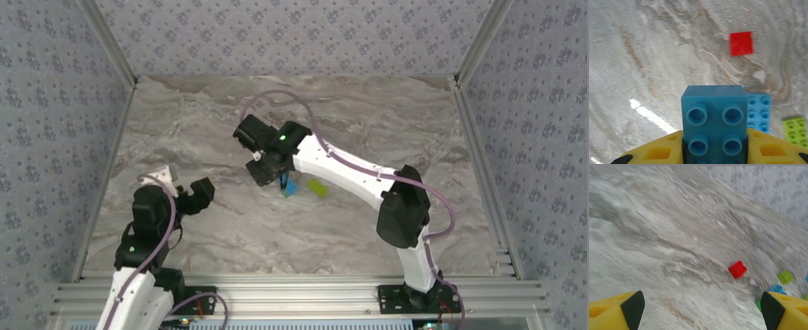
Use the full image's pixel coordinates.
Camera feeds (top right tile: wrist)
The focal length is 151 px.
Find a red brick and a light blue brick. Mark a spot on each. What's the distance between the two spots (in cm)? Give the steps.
Red brick: pixel (740, 43), depth ≈ 21.2 cm
Light blue brick: pixel (714, 120), depth ≈ 7.2 cm
Difference across the image ≈ 8.1 cm
Depth difference = 21.2 − 7.2 = 14.0 cm
Straight-line distance = √(difference across the image² + depth difference²) = √(8.1² + 14.0²) = 16.2 cm
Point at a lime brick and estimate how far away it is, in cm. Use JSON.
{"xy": [796, 131], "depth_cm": 22.7}
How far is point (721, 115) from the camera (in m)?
0.071
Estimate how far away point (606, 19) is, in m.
0.232
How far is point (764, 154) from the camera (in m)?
0.068
